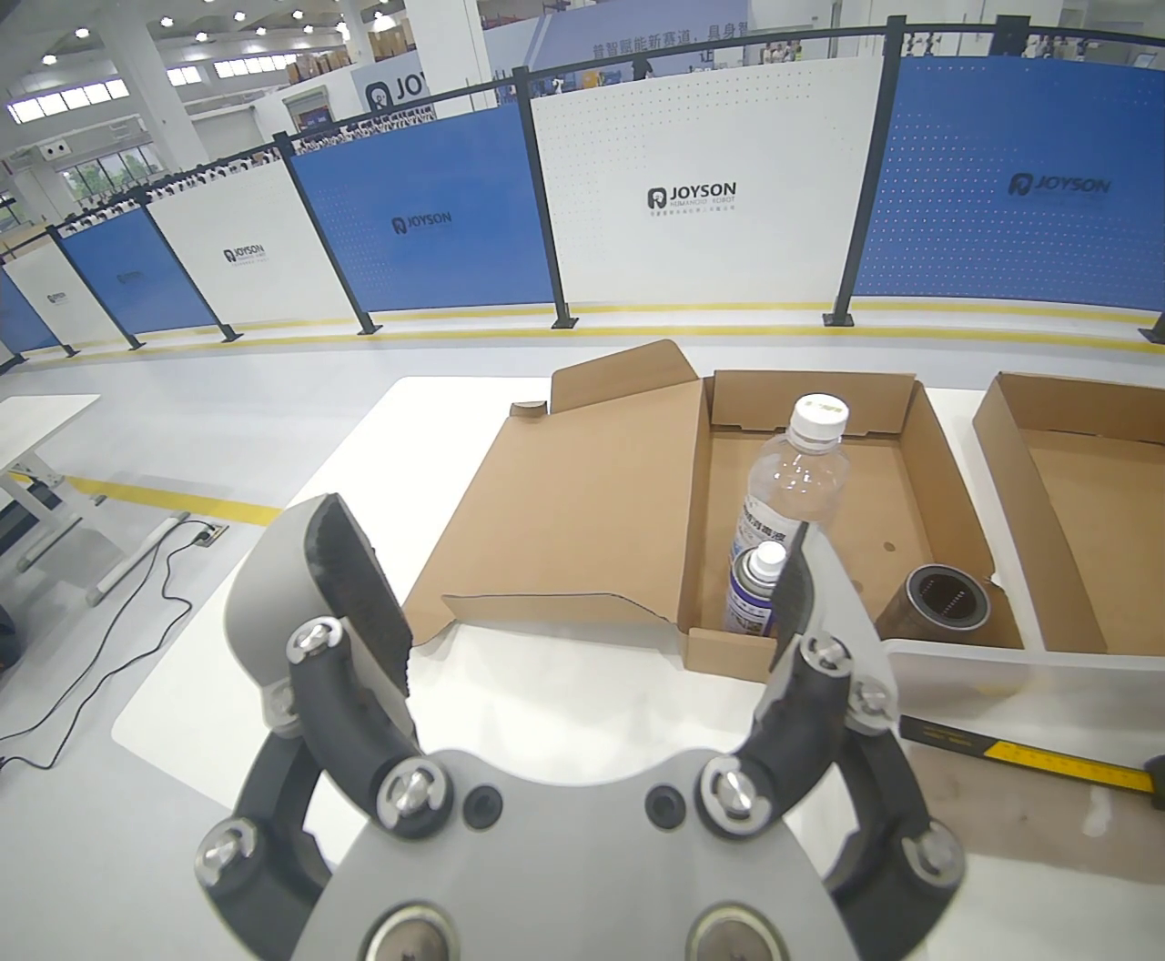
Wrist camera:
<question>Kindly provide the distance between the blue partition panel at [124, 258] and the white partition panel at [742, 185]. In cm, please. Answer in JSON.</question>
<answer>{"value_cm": 453.5}</answer>
